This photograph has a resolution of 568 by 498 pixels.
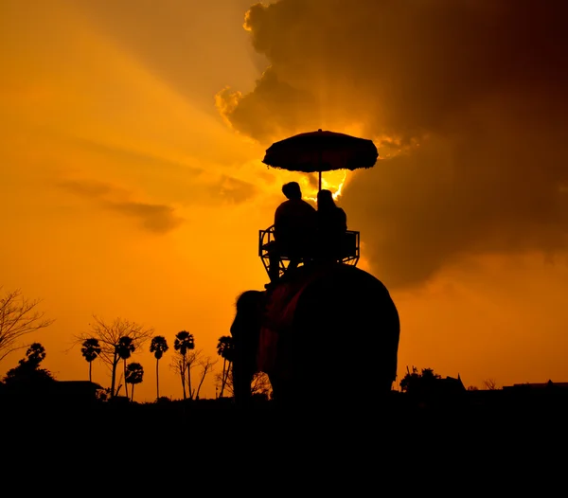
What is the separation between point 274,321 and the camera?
10164 mm

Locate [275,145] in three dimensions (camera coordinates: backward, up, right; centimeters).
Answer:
(-1306, 242, -19)

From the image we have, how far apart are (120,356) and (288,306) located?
4483cm

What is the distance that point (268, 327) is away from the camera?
413 inches

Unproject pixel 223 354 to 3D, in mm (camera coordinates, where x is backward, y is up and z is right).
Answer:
(-64625, -12193, -6944)

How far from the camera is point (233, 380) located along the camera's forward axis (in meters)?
14.3

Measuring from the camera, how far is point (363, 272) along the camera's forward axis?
31.7ft

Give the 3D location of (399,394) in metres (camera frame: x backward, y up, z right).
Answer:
(-26.72, -6.94, 5.54)

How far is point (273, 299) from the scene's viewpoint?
36.0 feet

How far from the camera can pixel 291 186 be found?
12.3 m

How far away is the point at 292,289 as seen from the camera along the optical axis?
10.0m

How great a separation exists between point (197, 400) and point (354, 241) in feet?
114

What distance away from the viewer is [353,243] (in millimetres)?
11797

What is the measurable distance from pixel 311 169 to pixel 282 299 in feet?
18.7

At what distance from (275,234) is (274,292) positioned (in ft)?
4.47

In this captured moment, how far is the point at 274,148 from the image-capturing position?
13203 millimetres

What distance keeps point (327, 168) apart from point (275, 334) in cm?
642
